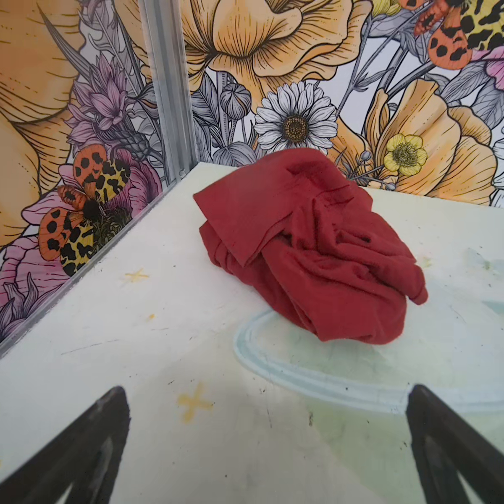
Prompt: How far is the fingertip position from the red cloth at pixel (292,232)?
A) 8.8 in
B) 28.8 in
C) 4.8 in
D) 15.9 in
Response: C)

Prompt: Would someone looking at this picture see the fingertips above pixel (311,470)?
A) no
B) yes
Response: B)

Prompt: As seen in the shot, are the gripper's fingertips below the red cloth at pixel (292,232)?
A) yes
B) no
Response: A)

